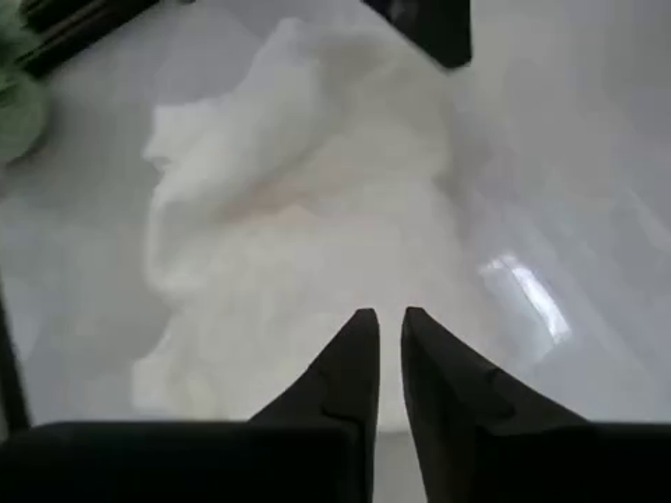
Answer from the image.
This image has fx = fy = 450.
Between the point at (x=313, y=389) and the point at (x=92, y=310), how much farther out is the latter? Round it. 0.29 m
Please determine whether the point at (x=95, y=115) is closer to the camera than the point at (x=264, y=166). no
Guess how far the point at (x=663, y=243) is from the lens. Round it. 0.27 m
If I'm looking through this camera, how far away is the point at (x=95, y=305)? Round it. 0.36 m
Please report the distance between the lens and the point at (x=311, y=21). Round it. 0.37 m
